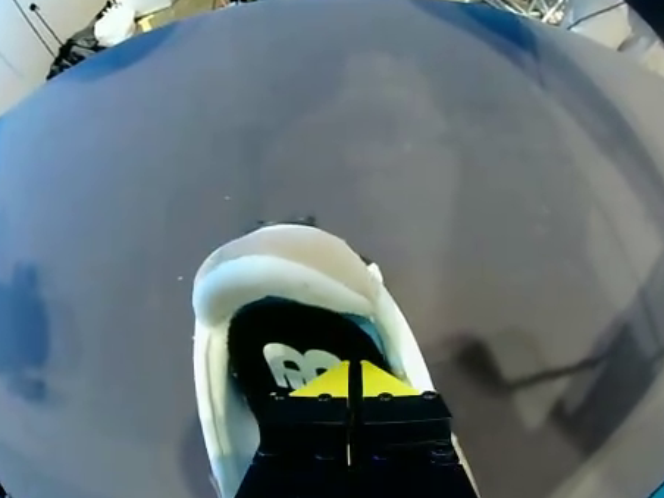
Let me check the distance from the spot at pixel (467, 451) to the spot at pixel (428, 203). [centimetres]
17.4 centimetres.
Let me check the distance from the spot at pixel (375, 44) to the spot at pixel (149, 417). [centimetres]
36.0 centimetres.
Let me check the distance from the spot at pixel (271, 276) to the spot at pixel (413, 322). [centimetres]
13.0 centimetres.
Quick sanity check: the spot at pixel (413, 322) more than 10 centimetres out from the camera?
Yes.
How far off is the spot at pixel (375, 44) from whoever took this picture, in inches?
9.5 inches.
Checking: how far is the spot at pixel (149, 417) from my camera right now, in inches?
6.7 inches.
